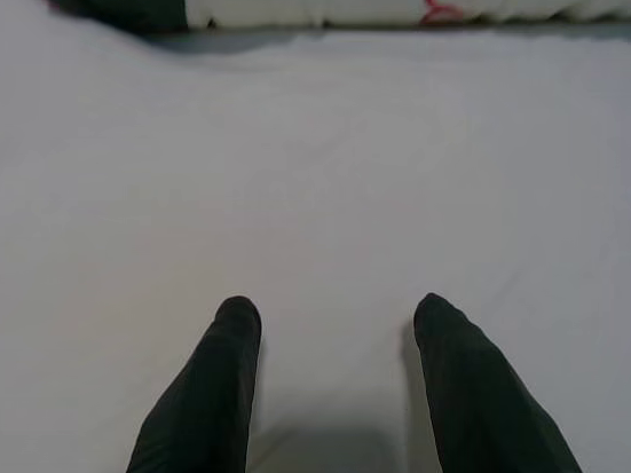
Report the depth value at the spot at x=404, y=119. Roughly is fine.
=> 18 cm.
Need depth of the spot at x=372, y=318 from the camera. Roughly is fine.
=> 13 cm.
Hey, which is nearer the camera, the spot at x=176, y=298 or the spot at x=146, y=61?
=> The spot at x=176, y=298.
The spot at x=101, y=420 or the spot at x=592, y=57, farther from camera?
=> The spot at x=592, y=57.
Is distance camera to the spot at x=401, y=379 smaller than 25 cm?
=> Yes.
